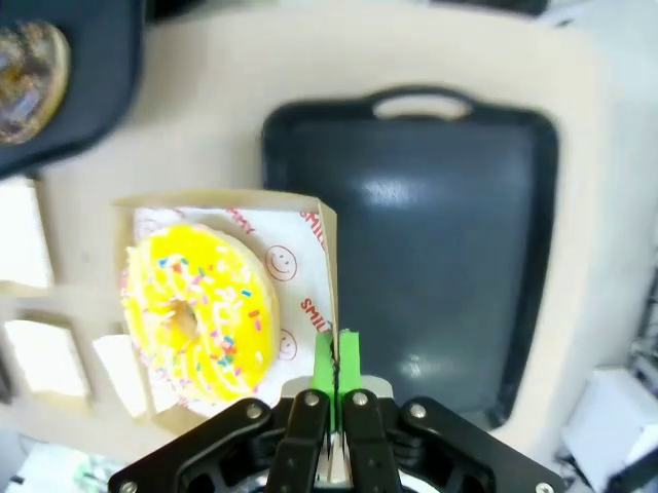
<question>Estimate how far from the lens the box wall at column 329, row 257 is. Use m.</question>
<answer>0.148</answer>
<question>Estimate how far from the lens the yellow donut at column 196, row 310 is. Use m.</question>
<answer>0.160</answer>
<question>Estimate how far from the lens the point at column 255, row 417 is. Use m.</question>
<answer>0.094</answer>
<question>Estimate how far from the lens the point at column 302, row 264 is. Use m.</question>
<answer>0.158</answer>
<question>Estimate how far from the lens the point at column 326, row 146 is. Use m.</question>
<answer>0.331</answer>
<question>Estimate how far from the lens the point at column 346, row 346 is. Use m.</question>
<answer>0.132</answer>
